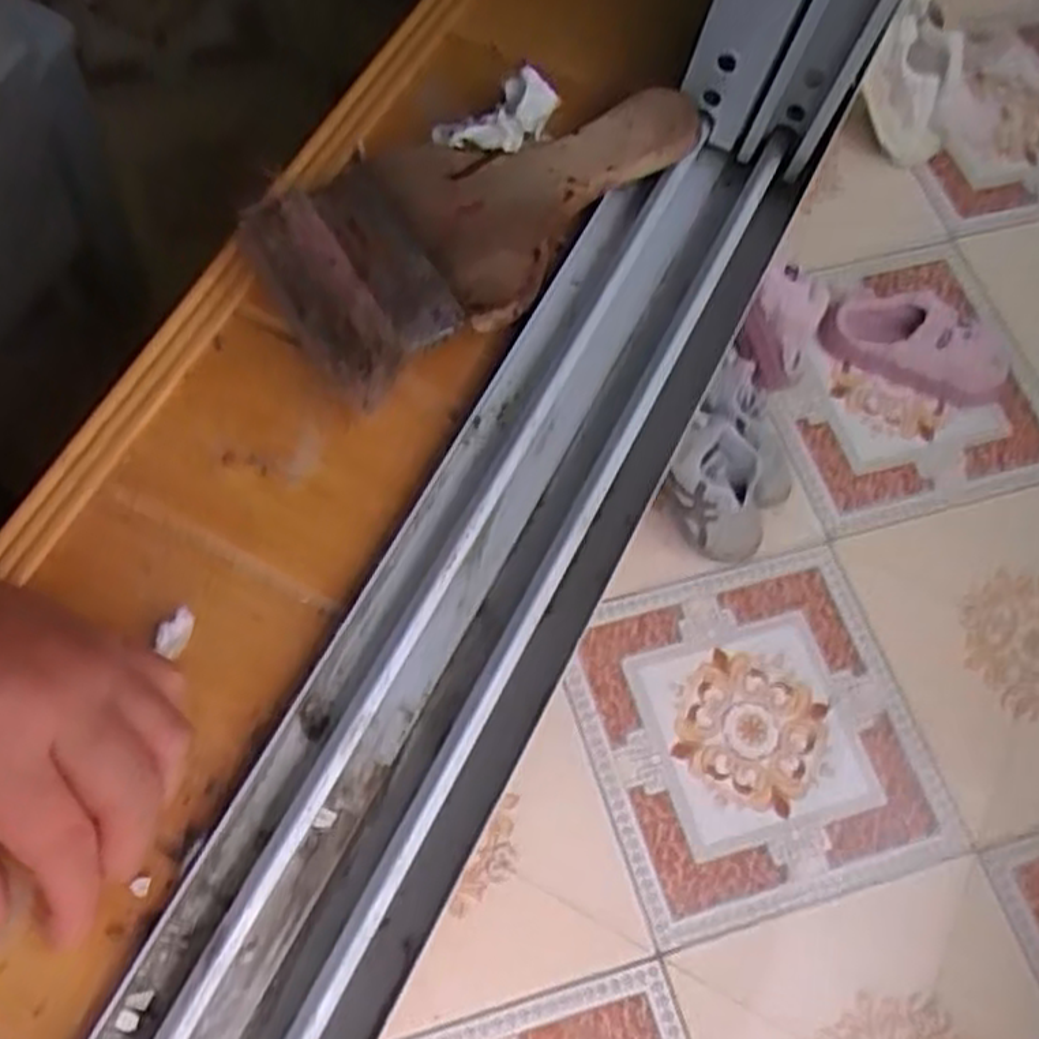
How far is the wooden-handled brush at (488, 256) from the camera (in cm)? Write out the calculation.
Opposite edges: (290, 324), (686, 94)
Actual size across the view ≈ 18.7 cm
Apparent size = sqrt((686 - 290)^2 + (324 - 94)^2) = 458 px
Focal length ≈ 990 px
Depth = focal length * actual size / apparent size = 990 * 18.7 / 458 = 40.4 cm
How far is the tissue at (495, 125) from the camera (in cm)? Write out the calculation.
Opposite edges: (437, 144), (540, 72)
Actual size across the view ≈ 5.3 cm
Apparent size = sqrt((540 - 437)^2 + (144 - 72)^2) = 126 px
Depth = focal length * actual size / apparent size = 990 * 5.3 / 126 = 41.6 cm
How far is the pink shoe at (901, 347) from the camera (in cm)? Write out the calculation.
Opposite edges: (828, 307), (1009, 373)
Actual size across the view ≈ 29.5 cm
Apparent size = sqrt((1009 - 828)^2 + (373 - 307)^2) = 193 px
Depth = focal length * actual size / apparent size = 990 * 29.5 / 193 = 151.3 cm
